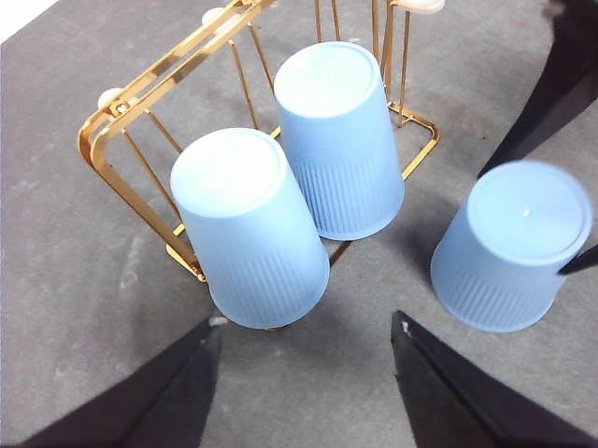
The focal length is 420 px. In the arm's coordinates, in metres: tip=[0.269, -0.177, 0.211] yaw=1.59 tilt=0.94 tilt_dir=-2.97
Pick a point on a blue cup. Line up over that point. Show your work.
Blue cup: at (263, 256)
Spot straight below the gripper: (367, 422)
Offset right in the image ≈ -0.037 m
Offset up in the image ≈ 0.060 m
Image right, in the arm's axes = (cos(yaw), sin(yaw)) = (cos(1.59), sin(1.59)) = (-0.019, 1.000)
Image up, in the arm's axes = (-sin(yaw), cos(yaw)) = (-1.000, -0.019)
Move = offset right * image right + offset up * image up = -0.037 * (-0.019, 1.000) + 0.060 * (-1.000, -0.019) = (-0.059, -0.038) m
Goal = tip + move = (0.269, -0.177) + (-0.059, -0.038) = (0.210, -0.215) m
Distance to move = sqrt((-0.059)^2 + (-0.038)^2) = 0.070 m
Lined up already (within 0.02 m)? 0.070 >= 0.02, so no
